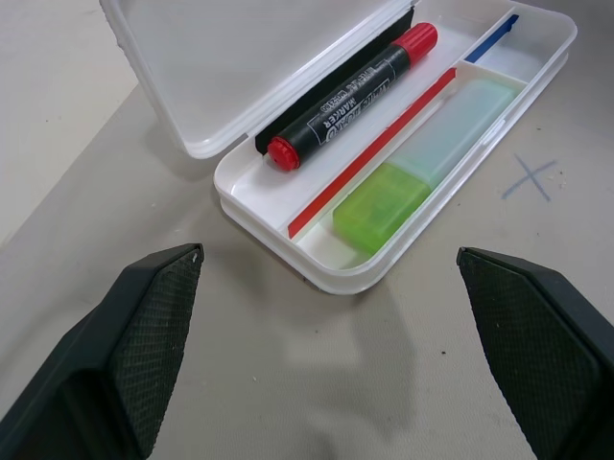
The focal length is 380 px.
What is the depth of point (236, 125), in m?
0.179
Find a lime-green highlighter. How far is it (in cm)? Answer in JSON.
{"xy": [382, 206], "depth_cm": 15.8}
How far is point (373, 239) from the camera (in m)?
0.152
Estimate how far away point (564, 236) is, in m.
0.152
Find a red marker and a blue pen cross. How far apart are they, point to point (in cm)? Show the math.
Red marker: at (349, 97), depth ≈ 18.5 cm
Blue pen cross: at (530, 177), depth ≈ 16.8 cm
Gap across the image ≈ 9.0 cm
Depth gap = 18.5 − 16.8 = 1.7 cm
Distance = √(gap across the image² + depth gap²) = √(9.0² + 1.7²) = 9.2 cm
